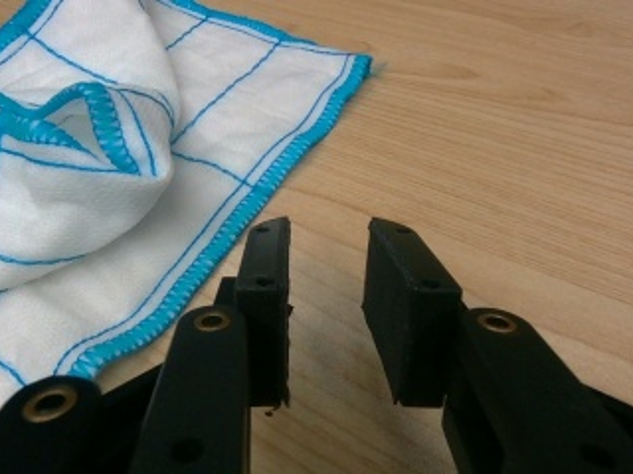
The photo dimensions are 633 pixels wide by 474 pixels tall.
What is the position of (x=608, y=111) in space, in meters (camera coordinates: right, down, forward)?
(0.121, -0.052, 0.186)

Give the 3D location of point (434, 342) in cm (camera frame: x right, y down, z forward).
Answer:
(2.0, 1.8, 7.6)

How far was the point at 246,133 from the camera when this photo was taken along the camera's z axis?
17.2cm

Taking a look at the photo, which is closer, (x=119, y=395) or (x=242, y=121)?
(x=119, y=395)

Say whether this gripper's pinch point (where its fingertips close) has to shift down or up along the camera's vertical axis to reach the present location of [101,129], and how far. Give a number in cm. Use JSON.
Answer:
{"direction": "up", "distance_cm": 3.2}

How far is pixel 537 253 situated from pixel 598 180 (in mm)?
45

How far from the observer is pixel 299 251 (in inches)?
5.62

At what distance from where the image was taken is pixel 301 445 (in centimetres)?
10.9

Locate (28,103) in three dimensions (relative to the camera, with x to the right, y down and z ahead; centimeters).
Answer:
(-9.9, -4.6, 14.0)

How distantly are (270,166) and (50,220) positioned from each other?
7.6 cm

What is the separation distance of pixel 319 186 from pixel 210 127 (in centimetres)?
5.4

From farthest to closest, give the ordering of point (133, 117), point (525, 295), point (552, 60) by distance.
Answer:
point (552, 60) > point (525, 295) > point (133, 117)

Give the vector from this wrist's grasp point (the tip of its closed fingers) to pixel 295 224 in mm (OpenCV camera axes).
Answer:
(-8, -11, 37)

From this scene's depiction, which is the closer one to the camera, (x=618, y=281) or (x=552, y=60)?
(x=618, y=281)

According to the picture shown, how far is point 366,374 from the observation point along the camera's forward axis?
0.121 metres

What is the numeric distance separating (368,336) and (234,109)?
0.367 feet

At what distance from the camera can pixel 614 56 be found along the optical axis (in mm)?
210

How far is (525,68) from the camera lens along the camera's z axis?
20.3 centimetres

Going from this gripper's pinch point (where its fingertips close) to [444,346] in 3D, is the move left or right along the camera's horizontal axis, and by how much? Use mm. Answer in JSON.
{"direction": "right", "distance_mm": 21}

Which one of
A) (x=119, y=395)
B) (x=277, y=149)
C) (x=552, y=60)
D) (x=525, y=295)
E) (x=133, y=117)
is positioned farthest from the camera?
(x=552, y=60)

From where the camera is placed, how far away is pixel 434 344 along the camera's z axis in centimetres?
7.6

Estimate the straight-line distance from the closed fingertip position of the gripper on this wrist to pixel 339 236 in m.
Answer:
0.035

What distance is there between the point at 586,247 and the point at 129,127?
0.145 m

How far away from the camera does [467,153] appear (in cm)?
17.1

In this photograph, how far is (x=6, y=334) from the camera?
0.396ft

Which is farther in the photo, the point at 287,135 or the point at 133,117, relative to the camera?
the point at 287,135

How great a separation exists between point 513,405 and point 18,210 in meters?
0.133
